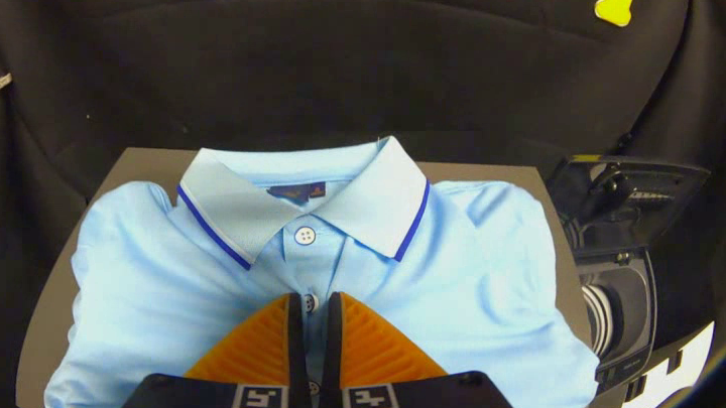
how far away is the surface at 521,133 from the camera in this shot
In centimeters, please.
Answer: Estimated at 79.8cm.
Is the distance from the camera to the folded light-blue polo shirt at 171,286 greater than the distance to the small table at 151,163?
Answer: no
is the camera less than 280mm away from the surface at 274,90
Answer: no
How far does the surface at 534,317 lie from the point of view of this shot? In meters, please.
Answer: Maybe 0.155m.
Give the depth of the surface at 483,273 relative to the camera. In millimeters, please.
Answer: 170mm from the camera.
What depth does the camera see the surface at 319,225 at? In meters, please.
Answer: Looks like 0.180m.
